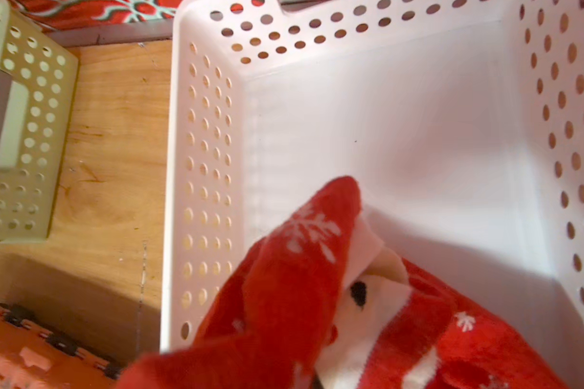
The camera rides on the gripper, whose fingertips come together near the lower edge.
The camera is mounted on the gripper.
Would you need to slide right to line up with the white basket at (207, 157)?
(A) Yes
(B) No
B
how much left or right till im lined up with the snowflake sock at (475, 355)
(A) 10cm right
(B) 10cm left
A
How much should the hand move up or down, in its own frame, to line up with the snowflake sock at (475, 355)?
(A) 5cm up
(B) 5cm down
B
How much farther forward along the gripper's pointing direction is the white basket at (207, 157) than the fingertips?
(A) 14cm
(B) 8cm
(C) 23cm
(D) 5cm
A
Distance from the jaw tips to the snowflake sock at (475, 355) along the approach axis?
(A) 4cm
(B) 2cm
A
